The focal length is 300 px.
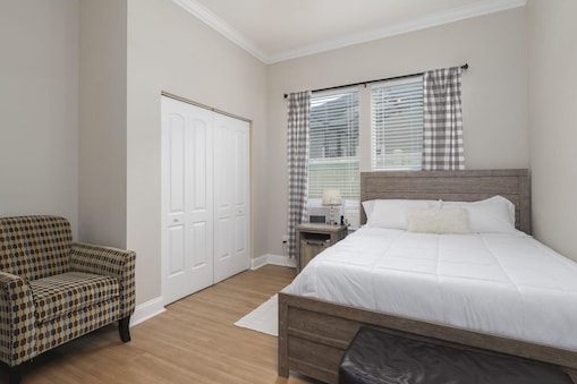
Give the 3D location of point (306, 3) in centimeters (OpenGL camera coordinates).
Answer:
(19, 197, -304)

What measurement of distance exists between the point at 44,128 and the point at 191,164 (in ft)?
4.22

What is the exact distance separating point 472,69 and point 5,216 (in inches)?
181

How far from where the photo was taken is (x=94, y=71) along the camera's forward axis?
264cm

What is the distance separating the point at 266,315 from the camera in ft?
8.90

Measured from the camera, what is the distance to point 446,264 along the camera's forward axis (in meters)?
1.79

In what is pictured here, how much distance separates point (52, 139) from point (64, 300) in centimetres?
153

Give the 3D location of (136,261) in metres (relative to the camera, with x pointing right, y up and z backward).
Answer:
(-1.32, -0.59, -2.58)

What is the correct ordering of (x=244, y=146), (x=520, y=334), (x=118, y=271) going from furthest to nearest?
(x=244, y=146) → (x=118, y=271) → (x=520, y=334)

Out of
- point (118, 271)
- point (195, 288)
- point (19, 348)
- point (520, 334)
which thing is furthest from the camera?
point (195, 288)

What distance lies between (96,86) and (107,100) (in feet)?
0.68

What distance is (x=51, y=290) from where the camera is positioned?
186 cm

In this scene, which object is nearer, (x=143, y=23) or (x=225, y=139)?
(x=143, y=23)

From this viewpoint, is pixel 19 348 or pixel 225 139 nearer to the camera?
pixel 19 348

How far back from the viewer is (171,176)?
2.96m

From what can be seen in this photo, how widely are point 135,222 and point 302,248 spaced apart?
195 centimetres

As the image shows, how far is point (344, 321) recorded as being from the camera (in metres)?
1.68

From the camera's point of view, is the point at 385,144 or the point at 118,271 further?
the point at 385,144

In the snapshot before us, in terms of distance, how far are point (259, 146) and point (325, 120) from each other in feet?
3.31

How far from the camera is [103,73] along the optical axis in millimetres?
2583

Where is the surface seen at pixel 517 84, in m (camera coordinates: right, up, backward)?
(2.33, 1.10, -3.06)

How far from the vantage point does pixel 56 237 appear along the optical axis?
244 cm

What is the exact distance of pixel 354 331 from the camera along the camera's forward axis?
1653 millimetres
